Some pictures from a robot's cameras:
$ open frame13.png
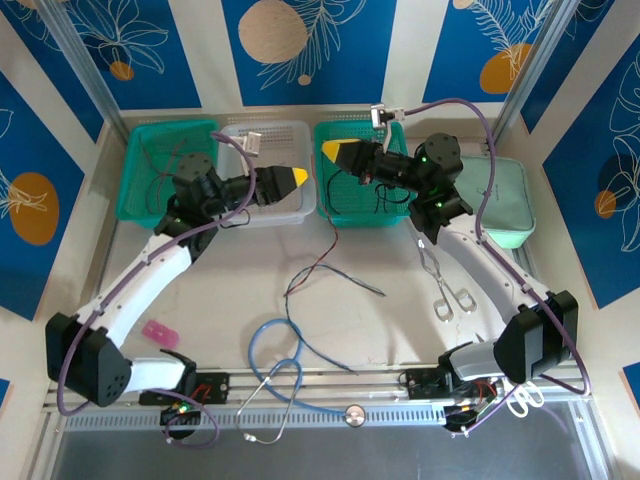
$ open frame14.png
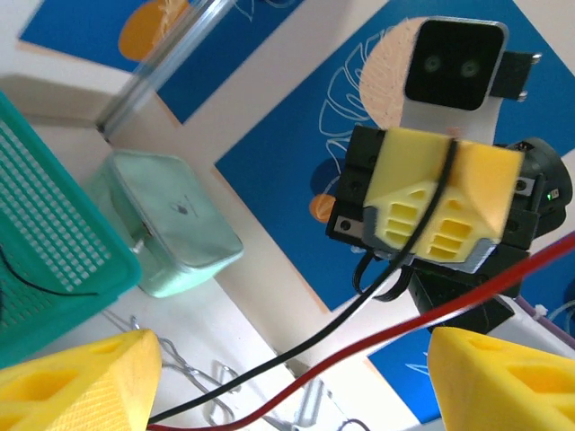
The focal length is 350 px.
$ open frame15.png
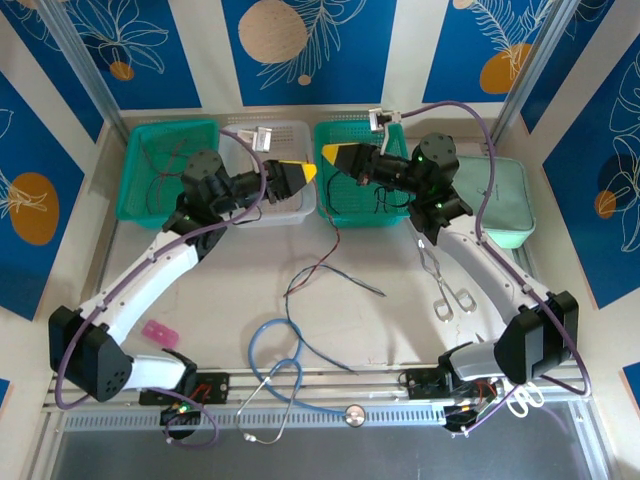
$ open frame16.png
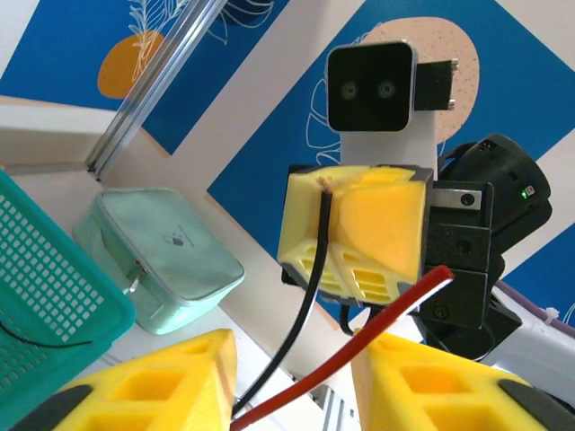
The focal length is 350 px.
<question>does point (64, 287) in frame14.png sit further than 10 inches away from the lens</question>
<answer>Yes.</answer>
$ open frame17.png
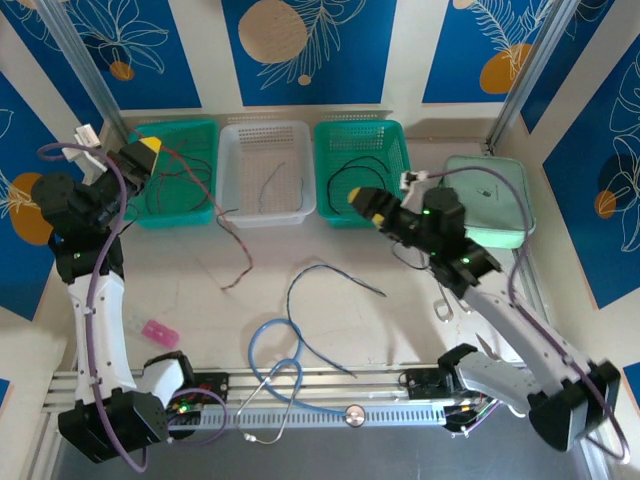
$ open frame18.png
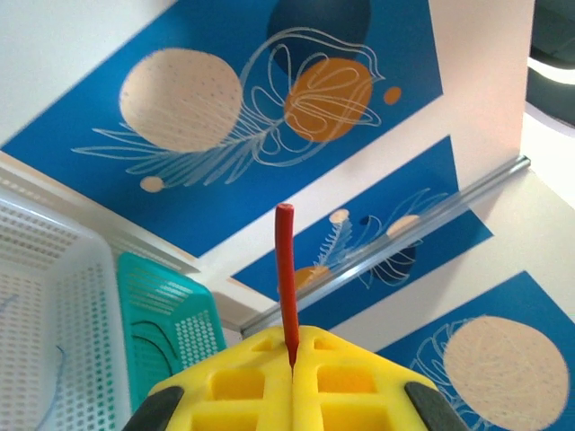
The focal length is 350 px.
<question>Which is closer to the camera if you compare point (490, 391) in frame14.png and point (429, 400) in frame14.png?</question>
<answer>Point (490, 391) in frame14.png.</answer>
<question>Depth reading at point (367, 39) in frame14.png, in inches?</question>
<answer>26.0 inches.</answer>
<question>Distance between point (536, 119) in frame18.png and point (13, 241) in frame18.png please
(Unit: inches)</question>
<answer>127.2 inches.</answer>
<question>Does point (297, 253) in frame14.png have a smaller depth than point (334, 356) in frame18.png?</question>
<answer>No.</answer>
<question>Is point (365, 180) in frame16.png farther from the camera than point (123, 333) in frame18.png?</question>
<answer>No.</answer>
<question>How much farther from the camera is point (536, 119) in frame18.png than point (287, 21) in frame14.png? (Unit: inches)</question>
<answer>77.5 inches.</answer>
